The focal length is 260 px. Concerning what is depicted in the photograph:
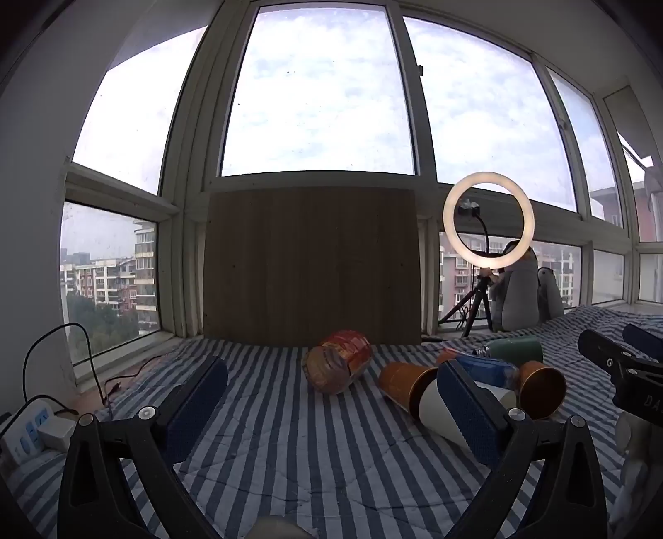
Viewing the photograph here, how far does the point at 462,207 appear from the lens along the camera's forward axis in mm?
628

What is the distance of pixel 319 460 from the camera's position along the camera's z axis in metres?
0.210

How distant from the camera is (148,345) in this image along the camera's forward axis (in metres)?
0.499

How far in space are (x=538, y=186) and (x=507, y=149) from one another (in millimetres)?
202

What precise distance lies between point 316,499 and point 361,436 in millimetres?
107

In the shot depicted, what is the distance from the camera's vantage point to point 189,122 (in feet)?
1.937

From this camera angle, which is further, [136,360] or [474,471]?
[136,360]

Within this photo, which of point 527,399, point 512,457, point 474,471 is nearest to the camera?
point 512,457

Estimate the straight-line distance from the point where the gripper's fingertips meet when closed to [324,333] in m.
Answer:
0.477

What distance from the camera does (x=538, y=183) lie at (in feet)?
2.386

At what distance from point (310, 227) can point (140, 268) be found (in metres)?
0.466

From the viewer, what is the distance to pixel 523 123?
705 mm

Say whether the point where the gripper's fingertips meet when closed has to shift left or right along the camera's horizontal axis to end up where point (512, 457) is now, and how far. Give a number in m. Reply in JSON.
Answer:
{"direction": "right", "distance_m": 0.048}

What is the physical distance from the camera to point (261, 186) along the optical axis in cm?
65.0

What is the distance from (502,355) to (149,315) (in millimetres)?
808

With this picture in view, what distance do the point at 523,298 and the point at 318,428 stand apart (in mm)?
700

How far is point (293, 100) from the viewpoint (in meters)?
0.654

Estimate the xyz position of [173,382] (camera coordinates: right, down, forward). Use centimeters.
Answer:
(-26.7, 16.8, 34.5)

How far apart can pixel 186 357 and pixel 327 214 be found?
18.50 inches

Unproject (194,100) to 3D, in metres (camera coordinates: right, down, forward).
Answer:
(-0.452, -0.594, 0.583)

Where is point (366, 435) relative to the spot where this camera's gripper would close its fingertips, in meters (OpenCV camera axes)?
(0.040, 0.141, 0.125)

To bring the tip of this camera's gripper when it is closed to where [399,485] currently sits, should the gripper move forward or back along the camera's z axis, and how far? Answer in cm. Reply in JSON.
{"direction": "forward", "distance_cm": 3.8}

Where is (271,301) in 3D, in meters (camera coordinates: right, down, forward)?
(-0.148, 0.044, 0.601)

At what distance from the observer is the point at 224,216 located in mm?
611

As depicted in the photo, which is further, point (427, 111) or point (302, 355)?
point (427, 111)

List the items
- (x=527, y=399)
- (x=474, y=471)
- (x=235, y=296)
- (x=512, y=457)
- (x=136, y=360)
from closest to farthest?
1. (x=512, y=457)
2. (x=474, y=471)
3. (x=527, y=399)
4. (x=136, y=360)
5. (x=235, y=296)

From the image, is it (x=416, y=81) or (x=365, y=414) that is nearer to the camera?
(x=365, y=414)
